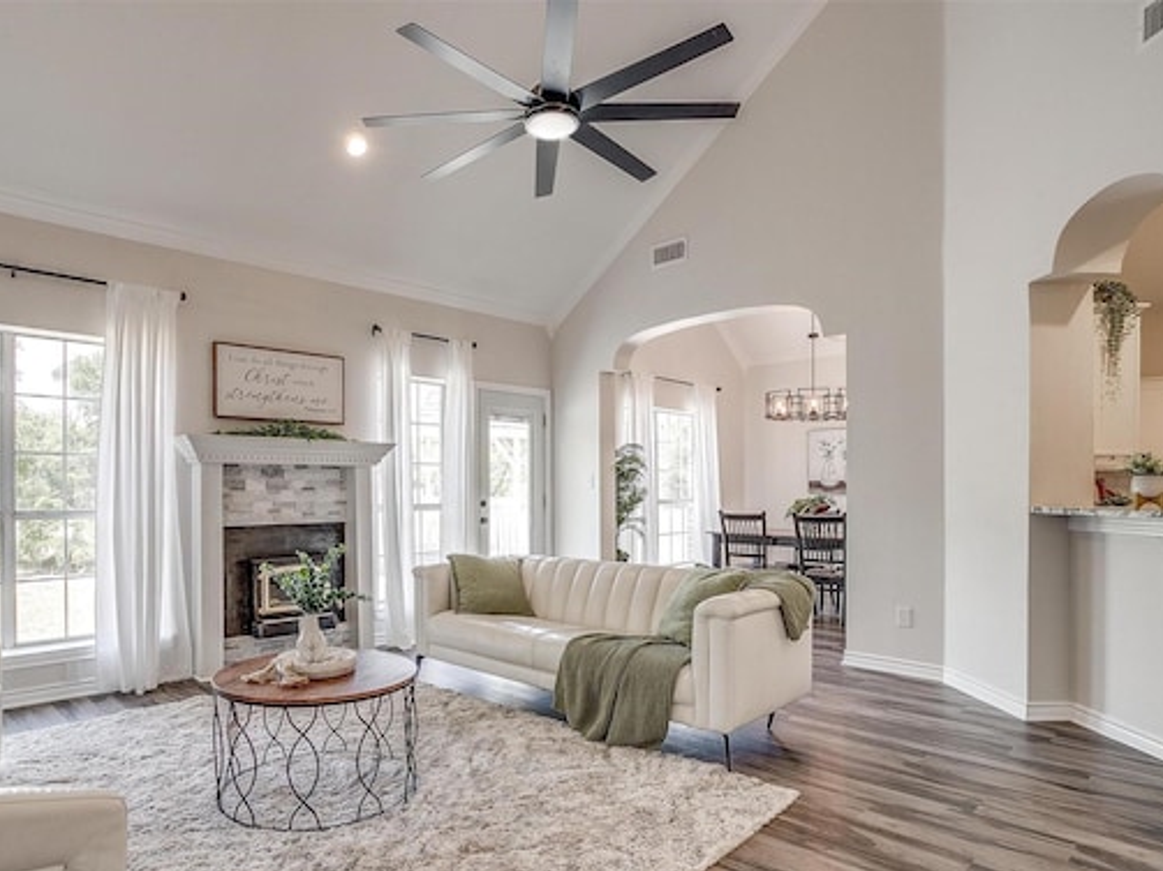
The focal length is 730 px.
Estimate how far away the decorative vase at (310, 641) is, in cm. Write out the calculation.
Edges: (314, 613), (310, 663)
True size: about 21.4 cm
Size in the image = sqrt((314 - 310)^2 + (663 - 613)^2) = 50 px
Distance = focal length * true size / size in the image = 730 * 21.4 / 50 = 312.4 cm
